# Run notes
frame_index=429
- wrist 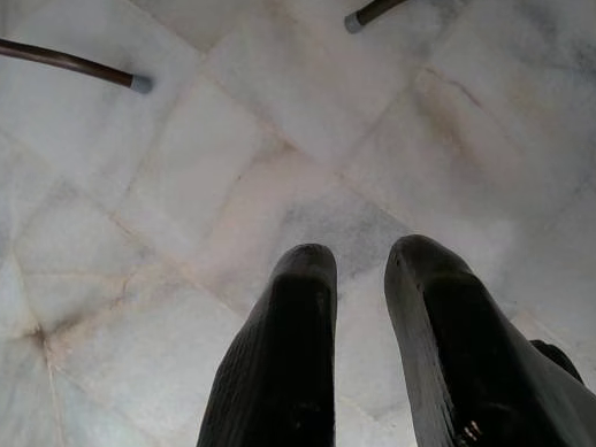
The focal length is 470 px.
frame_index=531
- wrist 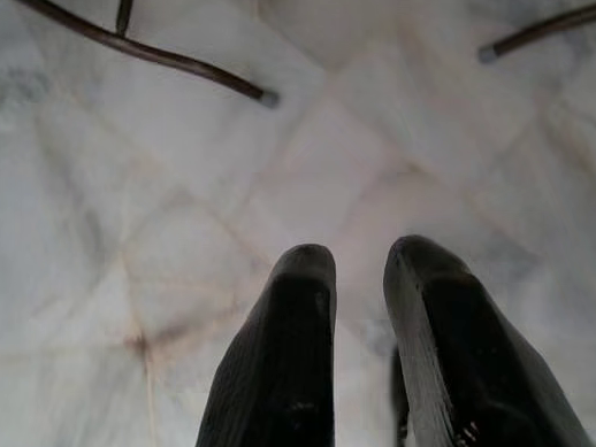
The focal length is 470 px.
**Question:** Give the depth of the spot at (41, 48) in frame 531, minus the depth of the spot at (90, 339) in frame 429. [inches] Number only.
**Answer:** 5.6

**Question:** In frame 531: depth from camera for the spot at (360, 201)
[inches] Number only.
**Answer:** 27.7

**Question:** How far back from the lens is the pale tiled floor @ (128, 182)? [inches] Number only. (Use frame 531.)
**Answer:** 32.0

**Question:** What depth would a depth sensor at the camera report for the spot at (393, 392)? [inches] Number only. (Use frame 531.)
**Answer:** 25.5

